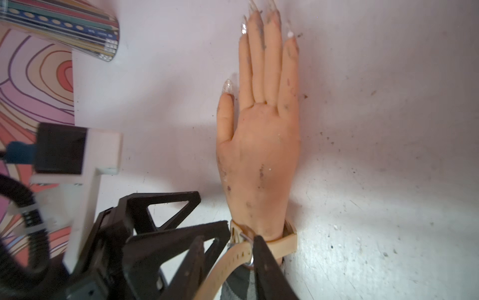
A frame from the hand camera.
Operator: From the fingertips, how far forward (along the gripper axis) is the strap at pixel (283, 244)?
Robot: Approx. 28 millimetres.
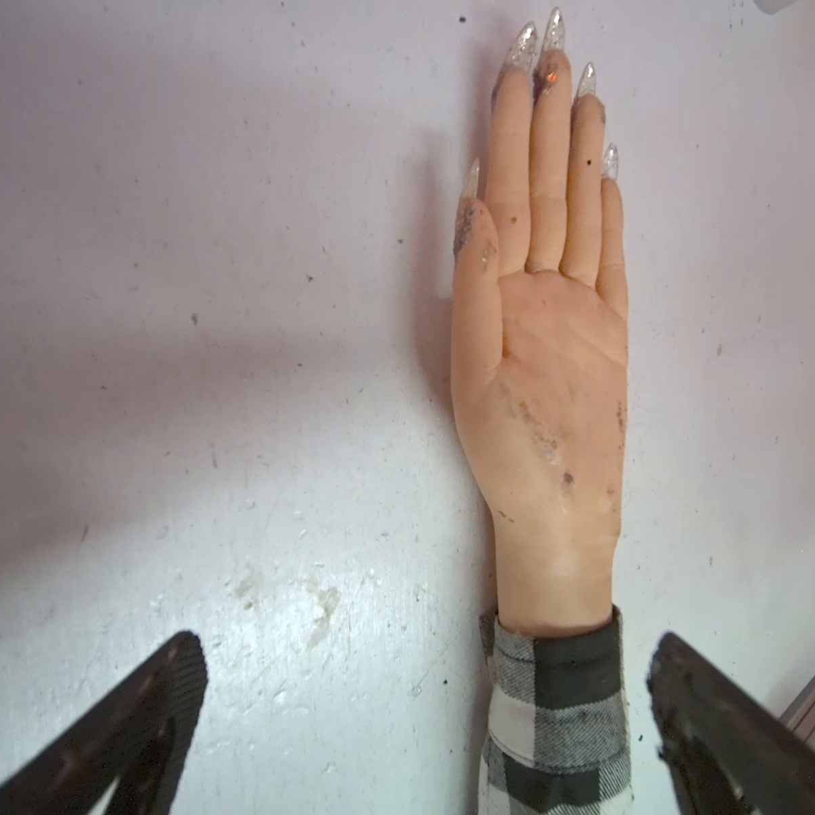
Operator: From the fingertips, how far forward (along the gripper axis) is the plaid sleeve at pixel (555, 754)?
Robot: Approx. 29 millimetres.
